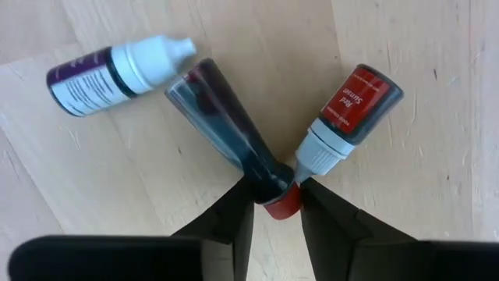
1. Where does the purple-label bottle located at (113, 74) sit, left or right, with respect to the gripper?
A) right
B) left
B)
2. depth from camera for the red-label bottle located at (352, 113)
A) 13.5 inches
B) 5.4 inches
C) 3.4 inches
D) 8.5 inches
C)
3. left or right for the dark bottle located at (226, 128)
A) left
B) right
A)
